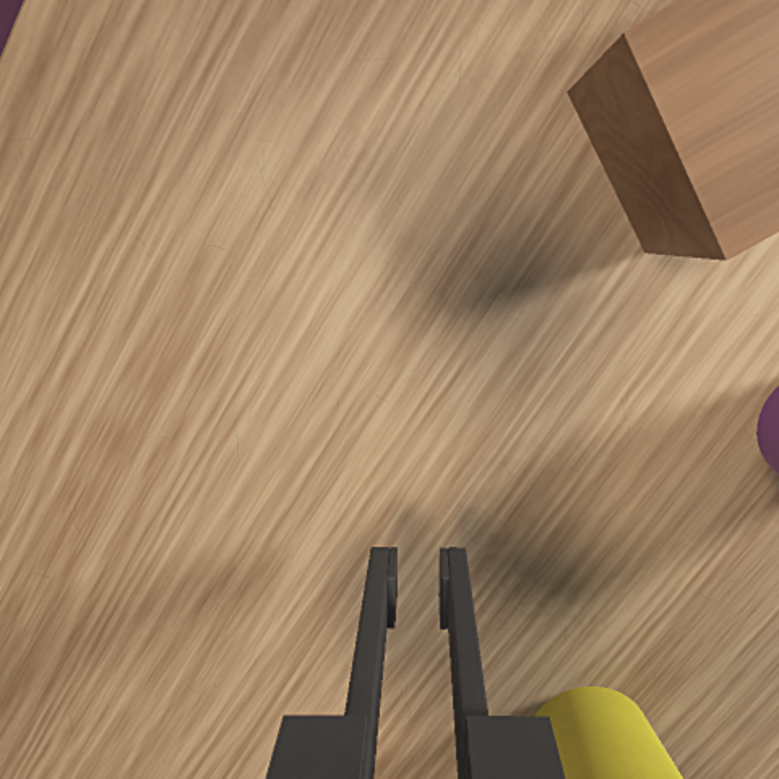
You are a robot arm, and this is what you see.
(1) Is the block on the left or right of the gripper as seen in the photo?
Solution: right
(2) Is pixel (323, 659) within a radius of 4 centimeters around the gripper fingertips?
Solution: no
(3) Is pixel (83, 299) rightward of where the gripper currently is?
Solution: no
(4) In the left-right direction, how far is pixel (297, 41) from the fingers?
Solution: left by 3.9 centimeters
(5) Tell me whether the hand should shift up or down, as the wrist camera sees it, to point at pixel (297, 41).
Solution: up
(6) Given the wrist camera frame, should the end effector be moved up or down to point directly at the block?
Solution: up
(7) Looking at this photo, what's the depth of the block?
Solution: roughly 14.3 centimeters
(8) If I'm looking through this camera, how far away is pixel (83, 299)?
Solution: roughly 21.6 centimeters
